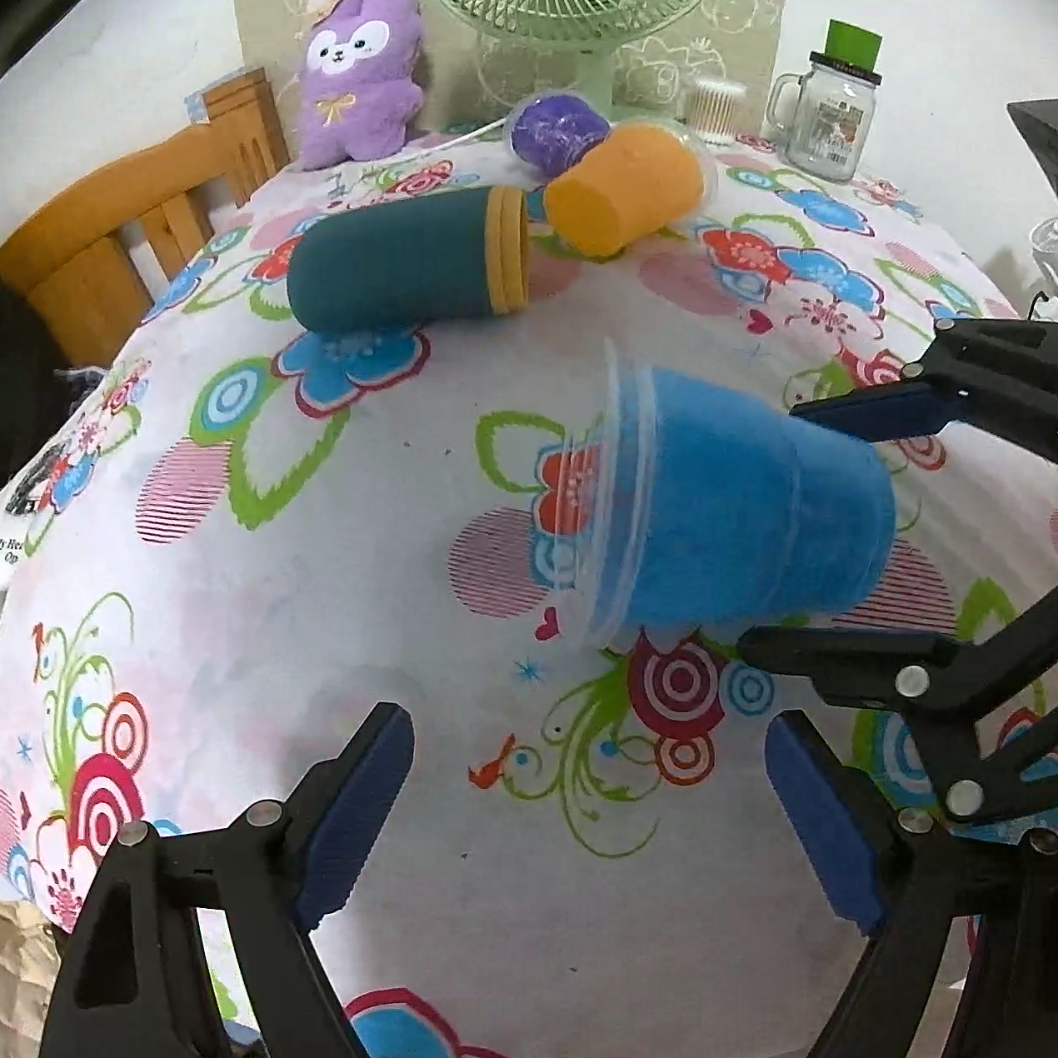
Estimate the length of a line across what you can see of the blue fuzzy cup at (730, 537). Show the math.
True span ≈ 5.7 cm
Opposite edges: (723, 624), (743, 393)
Apparent span = sqrt((743 - 723)^2 + (624 - 393)^2) = 232 px
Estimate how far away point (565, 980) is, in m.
0.106
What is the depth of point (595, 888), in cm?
11.9
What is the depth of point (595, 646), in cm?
15.0
